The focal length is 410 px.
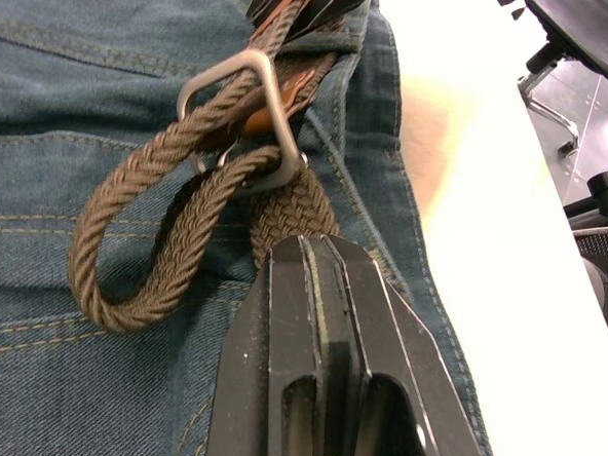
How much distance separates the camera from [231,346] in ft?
0.199

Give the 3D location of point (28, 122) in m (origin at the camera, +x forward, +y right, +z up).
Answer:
(0.149, -0.104, 0.039)

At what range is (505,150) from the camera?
8.83 inches

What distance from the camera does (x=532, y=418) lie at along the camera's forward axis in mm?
155

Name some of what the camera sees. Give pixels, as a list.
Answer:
- buckle (243, 117)

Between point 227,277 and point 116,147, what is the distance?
7.4 cm

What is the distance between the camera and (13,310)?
4.63 inches

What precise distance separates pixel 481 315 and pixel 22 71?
21.0 cm

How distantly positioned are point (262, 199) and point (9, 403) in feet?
0.290

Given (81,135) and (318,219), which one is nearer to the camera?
(318,219)

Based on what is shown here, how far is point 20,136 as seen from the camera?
0.148 metres

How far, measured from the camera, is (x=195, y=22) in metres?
0.192

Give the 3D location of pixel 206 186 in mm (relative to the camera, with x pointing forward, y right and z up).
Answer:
(104, -25, 11)

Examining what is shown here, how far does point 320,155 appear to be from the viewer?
6.04 inches

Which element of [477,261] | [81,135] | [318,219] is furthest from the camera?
[477,261]

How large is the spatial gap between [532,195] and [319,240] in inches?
7.00

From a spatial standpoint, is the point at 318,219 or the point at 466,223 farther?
the point at 466,223

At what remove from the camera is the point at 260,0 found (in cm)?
16.2
